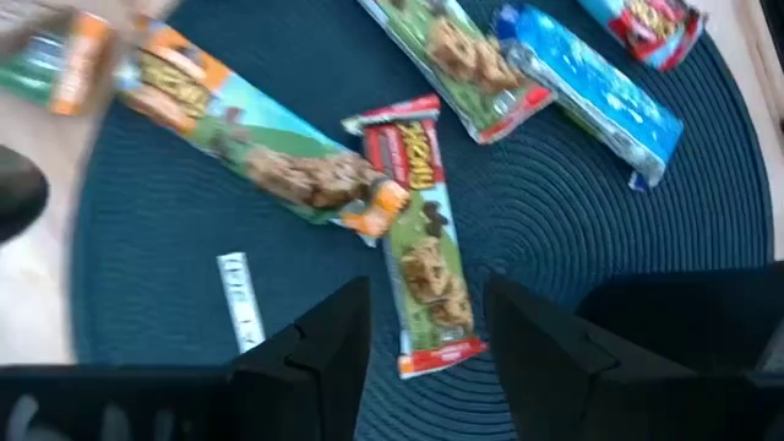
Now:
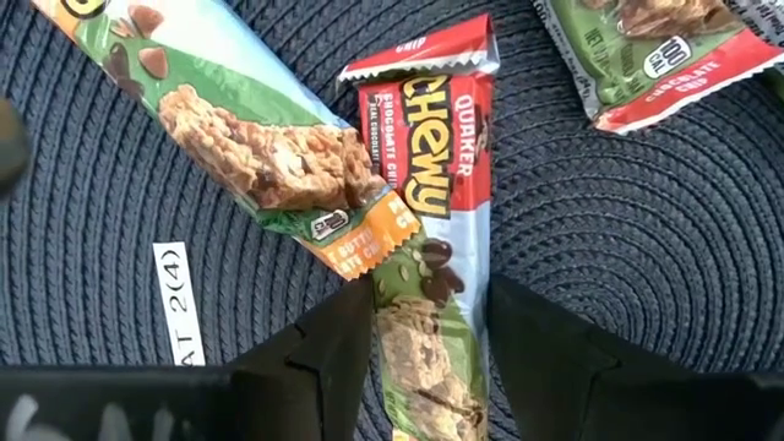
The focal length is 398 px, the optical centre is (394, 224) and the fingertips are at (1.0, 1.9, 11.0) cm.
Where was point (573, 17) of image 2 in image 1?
[452, 88]
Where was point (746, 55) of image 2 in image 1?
[539, 96]
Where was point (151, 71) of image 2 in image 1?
[239, 140]
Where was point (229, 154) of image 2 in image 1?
[291, 178]
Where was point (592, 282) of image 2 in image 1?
[500, 236]
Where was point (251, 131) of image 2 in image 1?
[303, 163]
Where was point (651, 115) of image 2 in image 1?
[504, 131]
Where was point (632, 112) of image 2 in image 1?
[494, 131]
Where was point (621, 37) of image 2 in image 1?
[479, 95]
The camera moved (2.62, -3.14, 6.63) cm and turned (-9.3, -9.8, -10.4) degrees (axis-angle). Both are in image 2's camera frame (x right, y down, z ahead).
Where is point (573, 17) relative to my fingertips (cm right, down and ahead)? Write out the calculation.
Match in image 1: (452, 88)
Lens distortion: small
Corrected for the turn = (452, 88) rotated by (9.3, 9.8, 10.4) degrees = (564, 24)
Shift in x = 564 − 573 = -9 px, too small to triangulate
Depth by eye ≈ 9.6 cm
Right of the camera = (x − centre x) × depth / focal length = (573 − 394) × 9.6 / 398 = 4.3 cm
Down from the camera = (y − centre y) × depth / focal length = (17 − 224) × 9.6 / 398 = -5.0 cm
Offset = (right, down, depth) − fingertips = (4.3, -5.0, 9.6) − (1.0, 1.9, 11.0) = (3.3, -6.9, -1.4) cm
Is that point where the fingertips would close? no
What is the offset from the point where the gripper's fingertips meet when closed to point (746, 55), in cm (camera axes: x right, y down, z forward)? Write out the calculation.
Match in image 1: (539, 96)
Lens distortion: small
Corrected for the turn = (539, 96) rotated by (9.3, 9.8, 10.4) degrees = (667, 45)
Shift in x = 667 − 746 = -79 px
Pixels from centre = 667 − 394 = 273 px
Depth = (focal length × move right − pixels from centre × move ahead) / shift = (398 × 2.62 − 273 × 6.63) / (-79) = (1042.76 − 1809.99) / (-79) = -767.23 / (-79) = 9.7 cm
Right of the camera = (x − centre x) × depth / focal length = (746 − 394) × 9.7 / 398 = 8.6 cm
Down from the camera = (y − centre y) × depth / focal length = (55 − 224) × 9.7 / 398 = -4.1 cm
Offset = (right, down, depth) − fingertips = (8.6, -4.1, 9.7) − (1.0, 1.9, 11.0) = (7.6, -6.0, -1.3) cm
Is that point where the fingertips would close? no
